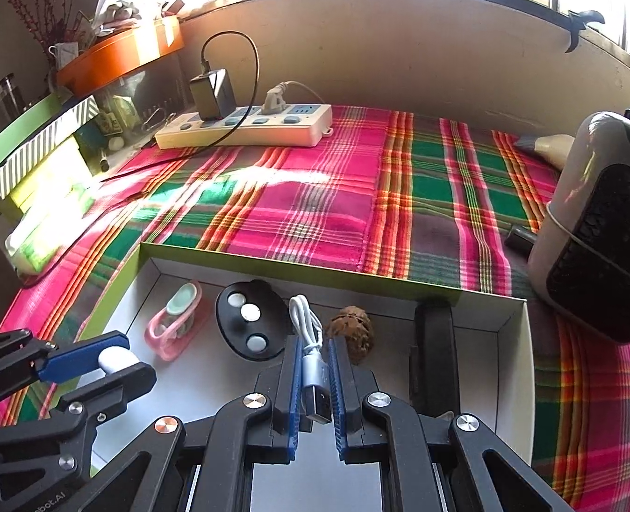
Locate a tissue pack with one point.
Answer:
(48, 234)

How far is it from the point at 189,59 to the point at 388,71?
375 millimetres

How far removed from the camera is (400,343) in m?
0.144

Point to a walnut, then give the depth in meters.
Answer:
(354, 333), 0.128 meters

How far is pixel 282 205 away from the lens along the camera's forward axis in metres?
0.233

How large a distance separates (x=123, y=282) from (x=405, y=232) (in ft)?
0.650

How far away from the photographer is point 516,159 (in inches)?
10.47

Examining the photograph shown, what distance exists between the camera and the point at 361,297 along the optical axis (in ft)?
0.484

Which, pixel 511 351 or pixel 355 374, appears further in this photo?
pixel 511 351

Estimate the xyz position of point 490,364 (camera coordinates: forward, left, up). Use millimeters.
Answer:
(128, -97, -58)

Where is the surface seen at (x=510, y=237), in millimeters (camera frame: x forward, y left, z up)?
(183, -149, 16)

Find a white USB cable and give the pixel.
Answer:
[310,333]

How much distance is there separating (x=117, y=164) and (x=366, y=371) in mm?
484

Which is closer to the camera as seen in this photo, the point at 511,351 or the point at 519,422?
the point at 519,422

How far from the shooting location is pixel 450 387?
0.335ft

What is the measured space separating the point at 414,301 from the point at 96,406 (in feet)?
0.520

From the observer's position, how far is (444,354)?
0.368 feet

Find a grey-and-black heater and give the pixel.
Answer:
[618,239]

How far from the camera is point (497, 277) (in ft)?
0.542

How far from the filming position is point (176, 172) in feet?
1.004
